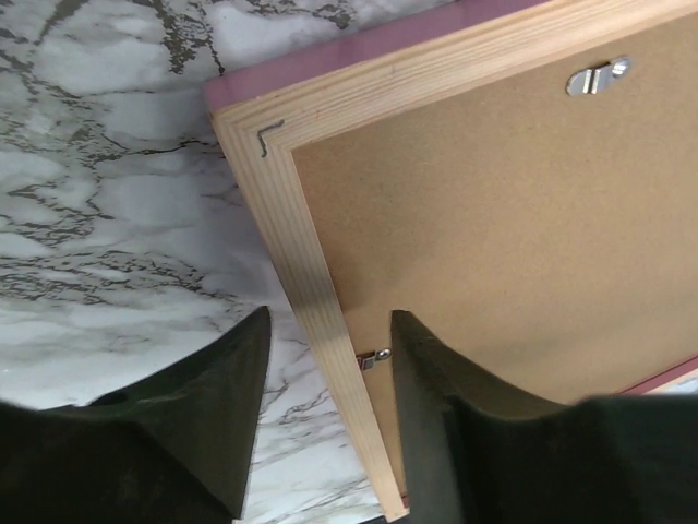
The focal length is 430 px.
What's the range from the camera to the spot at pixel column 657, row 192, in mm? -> Roughly 186 millimetres.
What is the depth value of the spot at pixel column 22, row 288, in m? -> Approximately 0.124 metres.
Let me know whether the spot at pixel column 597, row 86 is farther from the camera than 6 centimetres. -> Yep
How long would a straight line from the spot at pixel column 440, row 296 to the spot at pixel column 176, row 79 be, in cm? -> I'd say 12.3 centimetres.
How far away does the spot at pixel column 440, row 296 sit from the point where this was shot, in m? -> It's about 0.178 metres away.
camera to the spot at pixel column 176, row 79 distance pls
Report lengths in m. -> 0.103 metres or so.
